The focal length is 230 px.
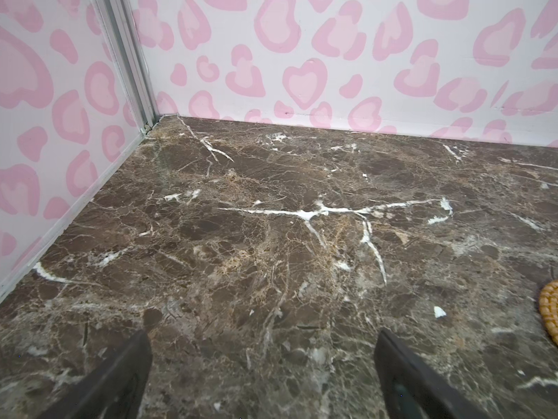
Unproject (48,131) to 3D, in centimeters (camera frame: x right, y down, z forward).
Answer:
(-28.8, -9.2, 26.9)

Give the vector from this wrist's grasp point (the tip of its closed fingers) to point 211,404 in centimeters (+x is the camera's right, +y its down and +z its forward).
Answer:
(-3.7, 7.0, 5.8)

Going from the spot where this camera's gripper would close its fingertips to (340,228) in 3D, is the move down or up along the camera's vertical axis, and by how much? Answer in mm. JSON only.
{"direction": "up", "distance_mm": 32}

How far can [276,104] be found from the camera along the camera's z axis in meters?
0.428

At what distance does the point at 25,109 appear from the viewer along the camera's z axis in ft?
0.792

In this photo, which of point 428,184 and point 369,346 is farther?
point 428,184

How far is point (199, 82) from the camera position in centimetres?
41.0

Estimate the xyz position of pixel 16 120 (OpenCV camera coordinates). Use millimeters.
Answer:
(-288, -92, 234)

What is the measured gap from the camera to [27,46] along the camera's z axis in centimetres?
23.8

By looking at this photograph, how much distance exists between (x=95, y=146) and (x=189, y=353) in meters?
0.337

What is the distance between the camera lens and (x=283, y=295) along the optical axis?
20.6cm

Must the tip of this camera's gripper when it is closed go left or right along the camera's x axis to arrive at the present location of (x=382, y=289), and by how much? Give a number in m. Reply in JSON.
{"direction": "right", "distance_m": 0.099}

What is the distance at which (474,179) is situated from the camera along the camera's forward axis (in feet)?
1.112

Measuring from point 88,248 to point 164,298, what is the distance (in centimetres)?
10.3

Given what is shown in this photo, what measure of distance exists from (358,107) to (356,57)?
0.244ft

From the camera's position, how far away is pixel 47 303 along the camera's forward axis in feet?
0.599

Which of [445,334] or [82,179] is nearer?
[445,334]

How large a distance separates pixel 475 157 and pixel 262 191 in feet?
1.084

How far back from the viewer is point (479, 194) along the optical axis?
0.318 meters

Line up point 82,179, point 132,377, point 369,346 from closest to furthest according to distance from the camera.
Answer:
1. point 132,377
2. point 369,346
3. point 82,179

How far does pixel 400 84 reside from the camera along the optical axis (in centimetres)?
39.8

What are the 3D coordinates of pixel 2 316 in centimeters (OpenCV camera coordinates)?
(-22.6, 8.1, 17.3)

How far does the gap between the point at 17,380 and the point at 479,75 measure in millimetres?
621

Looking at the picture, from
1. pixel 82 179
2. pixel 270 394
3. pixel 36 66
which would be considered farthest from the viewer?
pixel 82 179

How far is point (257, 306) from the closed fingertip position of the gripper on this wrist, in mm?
107

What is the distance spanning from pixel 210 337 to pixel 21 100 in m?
0.317

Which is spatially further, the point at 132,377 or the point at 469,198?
the point at 469,198
